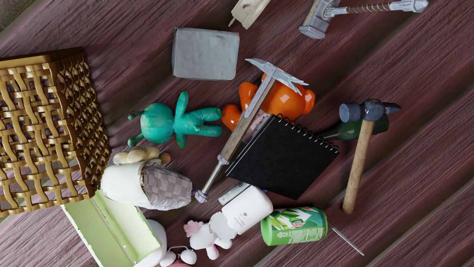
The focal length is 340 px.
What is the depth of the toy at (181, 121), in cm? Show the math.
Edges: (127, 117), (221, 117)
True size ≈ 19.0 cm
Size in pixels = 221 - 127 = 94 px
Distance from the camera = focal length * true size / size in pixels = 340 * 19.0 / 94 = 68.7 cm
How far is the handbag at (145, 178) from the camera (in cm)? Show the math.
Edges: (100, 181), (191, 181)
True size ≈ 18.4 cm
Size in pixels = 191 - 100 = 91 px
Distance from the camera = focal length * true size / size in pixels = 340 * 18.4 / 91 = 68.7 cm
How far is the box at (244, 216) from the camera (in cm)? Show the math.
Edges: (214, 233), (265, 194)
True size ≈ 14.8 cm
Size in pixels = sqrt((265 - 214)^2 + (233 - 194)^2) = 64 px
Distance from the camera = focal length * true size / size in pixels = 340 * 14.8 / 64 = 78.6 cm
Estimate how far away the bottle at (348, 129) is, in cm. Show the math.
Edges: (317, 134), (389, 123)
True size ≈ 16.9 cm
Size in pixels = sqrt((389 - 317)^2 + (134 - 123)^2) = 73 px
Distance from the camera = focal length * true size / size in pixels = 340 * 16.9 / 73 = 78.7 cm
